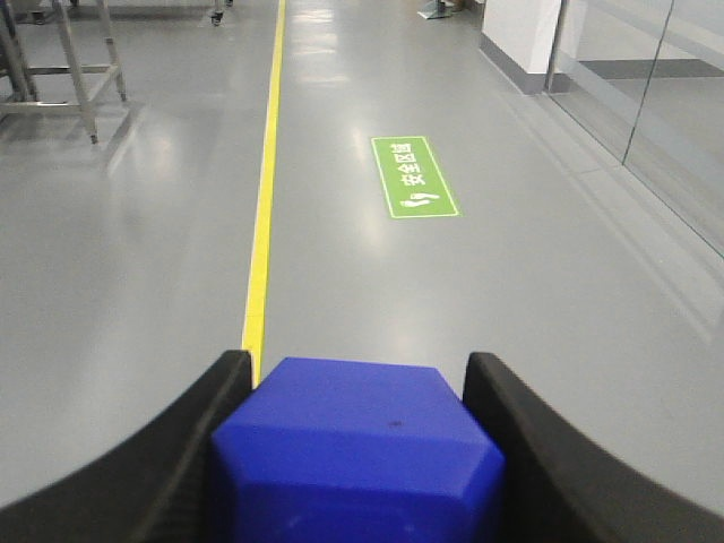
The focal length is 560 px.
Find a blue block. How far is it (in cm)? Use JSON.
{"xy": [343, 451], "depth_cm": 9.2}
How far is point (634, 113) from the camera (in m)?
2.45
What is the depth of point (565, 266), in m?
1.89
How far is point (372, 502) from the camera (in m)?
0.08
